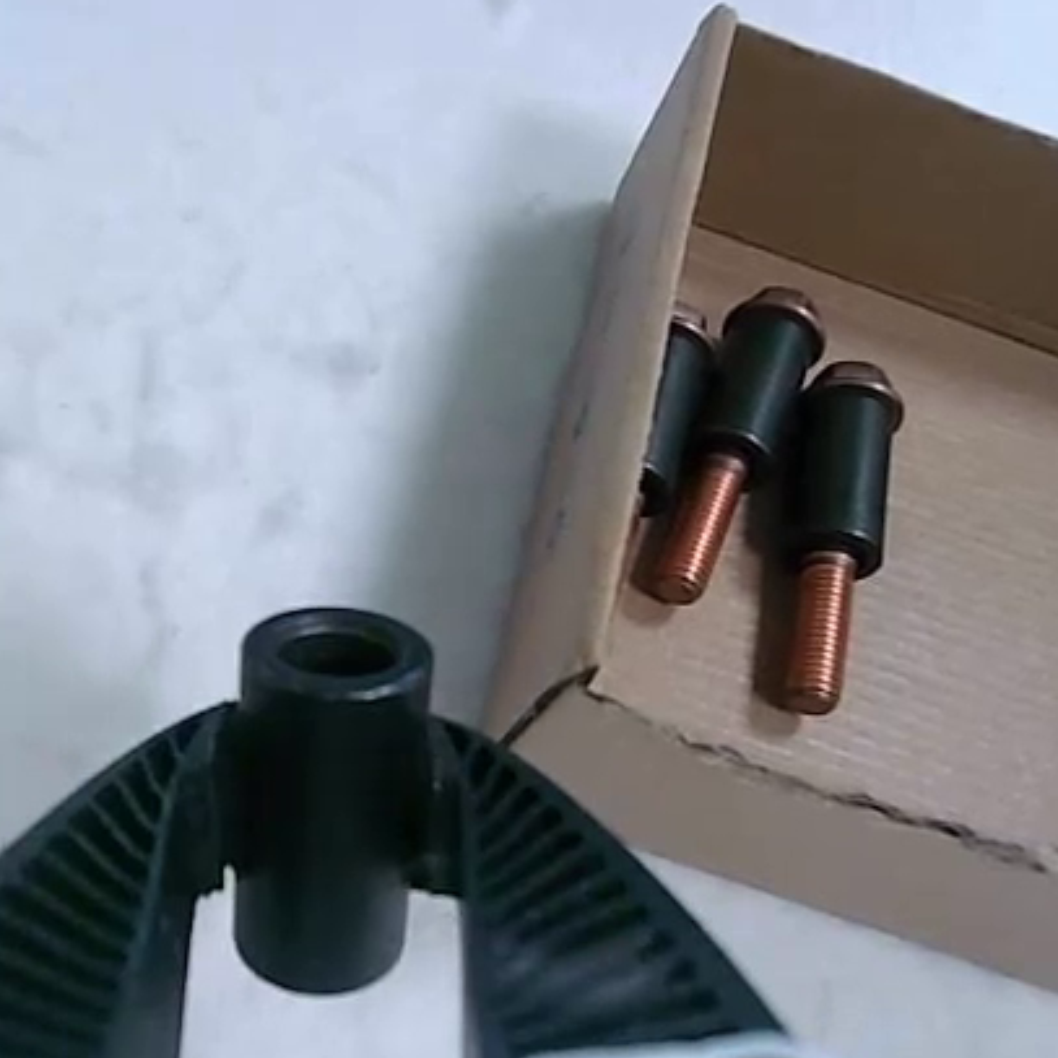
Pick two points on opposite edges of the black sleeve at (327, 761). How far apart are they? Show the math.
Physical size ~ 4.3 cm
Endpoints: (327, 609), (327, 994)
Size in pixels = 994 - 609 = 385 px
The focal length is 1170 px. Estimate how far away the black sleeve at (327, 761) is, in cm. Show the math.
Distance = focal length * physical size / size in pixels = 1170 * 4.3 / 385 = 13.1 cm
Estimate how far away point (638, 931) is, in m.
0.093
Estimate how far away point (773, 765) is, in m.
0.156
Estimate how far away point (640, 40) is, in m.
0.296
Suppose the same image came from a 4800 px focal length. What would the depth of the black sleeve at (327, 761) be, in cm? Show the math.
Distance = focal length * physical size / size in pixels = 4800 * 4.3 / 385 = 53.6 cm
